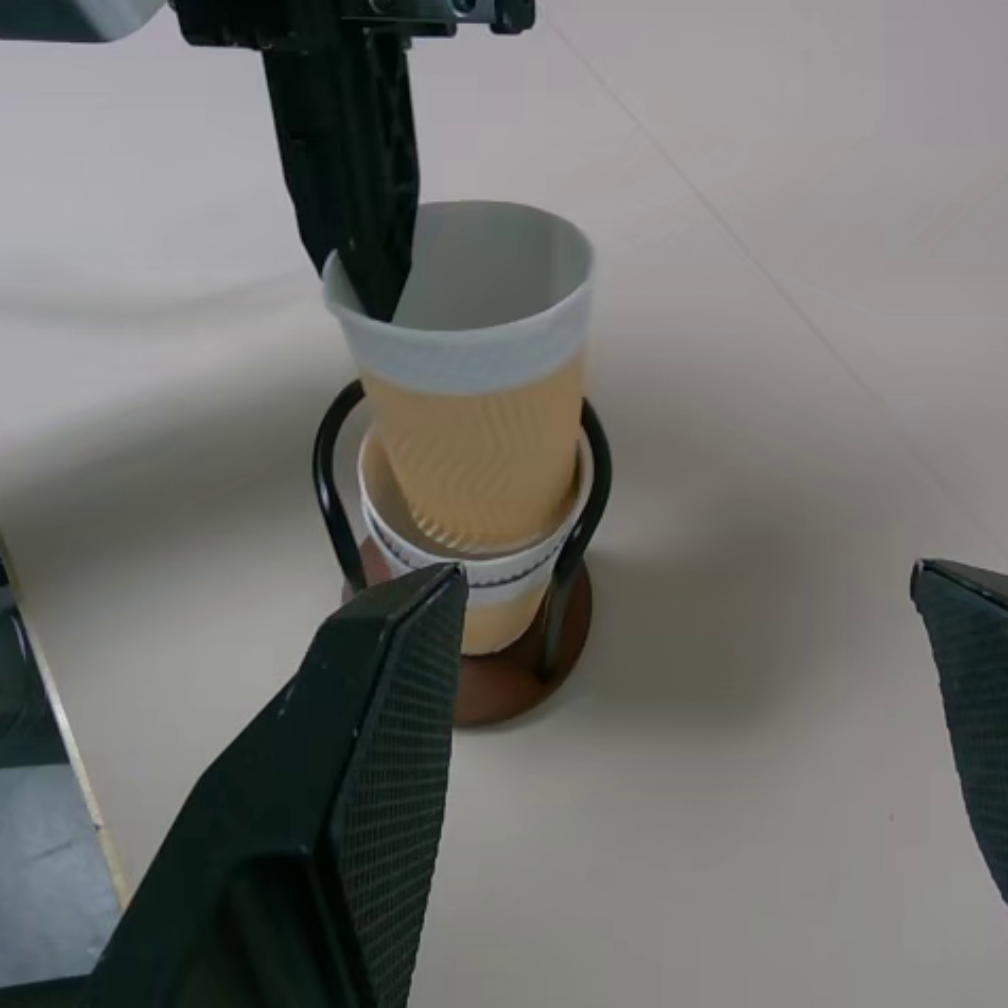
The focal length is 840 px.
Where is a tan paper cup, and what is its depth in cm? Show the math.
Position in the image: (474, 376)
Edge pixels: (361, 377), (582, 377)
Size in the image = 582 - 361 = 221 px
Physical size ~ 5.7 cm
Distance = focal length * physical size / size in the image = 840 * 5.7 / 221 = 21.7 cm
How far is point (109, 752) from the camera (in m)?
0.32
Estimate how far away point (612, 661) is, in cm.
35.6
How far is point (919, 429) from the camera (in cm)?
43.9
